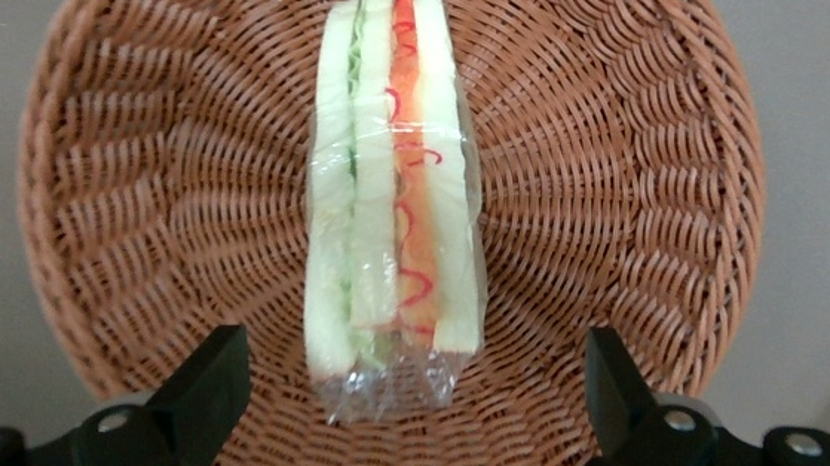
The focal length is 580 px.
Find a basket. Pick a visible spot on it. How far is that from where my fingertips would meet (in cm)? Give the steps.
Where the fingertips would meet: pixel (421, 336), depth ≈ 16.3 cm
Basket: pixel (165, 137), depth ≈ 26.5 cm
Ahead = object depth − fingertip depth = 26.5 − 16.3 = 10.2 cm
Right of the fingertips ≈ -12.6 cm
Down from the fingertips ≈ -5.9 cm
Straight-line distance = √(ahead² + right² + down²) = √(10.2² + (-12.6)² + (-5.9)²) = 17.3 cm
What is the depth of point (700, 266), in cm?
23.2
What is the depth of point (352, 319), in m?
0.159
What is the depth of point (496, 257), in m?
0.270
